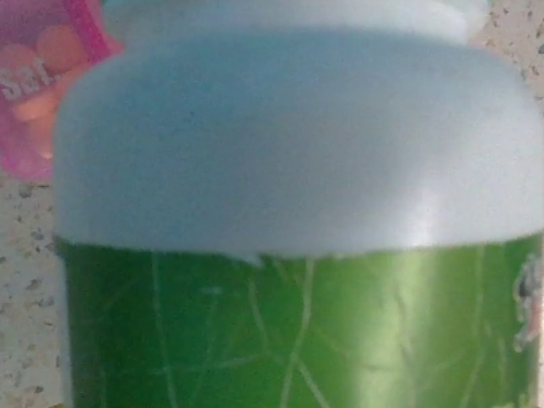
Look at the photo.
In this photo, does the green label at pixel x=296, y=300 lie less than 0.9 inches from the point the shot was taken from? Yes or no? no
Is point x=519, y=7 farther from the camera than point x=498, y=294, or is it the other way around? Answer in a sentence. The more distant is point x=519, y=7.
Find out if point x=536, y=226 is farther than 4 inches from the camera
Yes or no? no
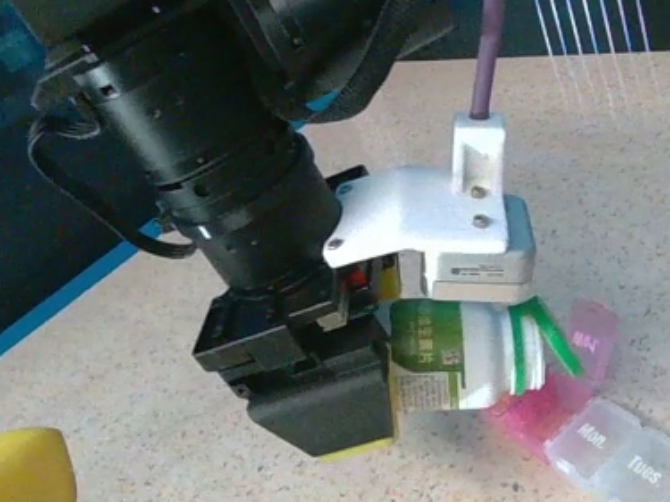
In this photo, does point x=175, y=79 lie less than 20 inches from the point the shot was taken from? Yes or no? yes
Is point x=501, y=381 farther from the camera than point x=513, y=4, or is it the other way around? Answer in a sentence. The more distant is point x=513, y=4.
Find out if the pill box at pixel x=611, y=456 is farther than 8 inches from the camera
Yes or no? yes
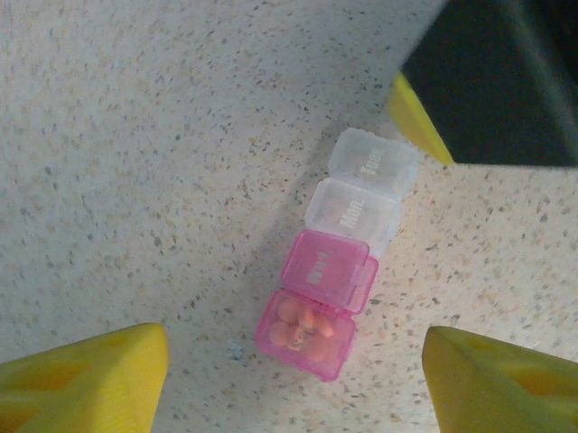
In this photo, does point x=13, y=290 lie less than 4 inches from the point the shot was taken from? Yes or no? no
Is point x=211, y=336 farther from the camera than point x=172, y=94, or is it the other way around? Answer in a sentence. The more distant is point x=172, y=94.
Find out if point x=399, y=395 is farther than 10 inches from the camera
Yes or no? no
